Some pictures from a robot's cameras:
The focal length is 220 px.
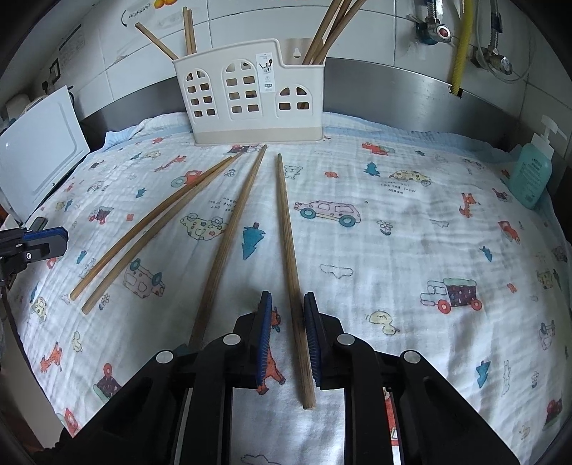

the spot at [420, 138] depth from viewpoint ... 11.6 inches.
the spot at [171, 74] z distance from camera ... 12.5 inches.
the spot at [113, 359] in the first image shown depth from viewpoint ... 4.0 inches.
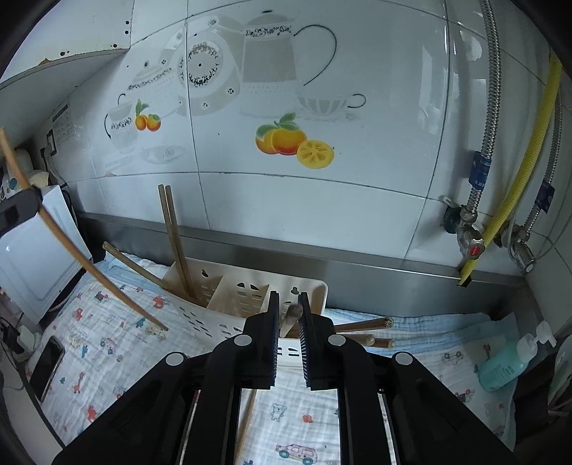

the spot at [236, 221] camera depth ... 13.8 inches.
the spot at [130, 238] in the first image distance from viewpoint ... 6.9 inches.
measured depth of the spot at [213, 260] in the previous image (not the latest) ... 5.8 inches.
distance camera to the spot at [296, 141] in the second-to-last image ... 10.5 inches.
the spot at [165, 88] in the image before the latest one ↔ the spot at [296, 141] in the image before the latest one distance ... 13.1 inches.
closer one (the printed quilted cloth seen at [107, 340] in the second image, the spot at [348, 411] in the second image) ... The spot at [348, 411] in the second image.
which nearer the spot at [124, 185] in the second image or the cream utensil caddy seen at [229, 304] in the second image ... The cream utensil caddy seen at [229, 304] in the second image.
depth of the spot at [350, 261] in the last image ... 12.3 inches.
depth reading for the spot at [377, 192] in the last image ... 10.3 inches.
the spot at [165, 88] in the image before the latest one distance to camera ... 12.7 inches.
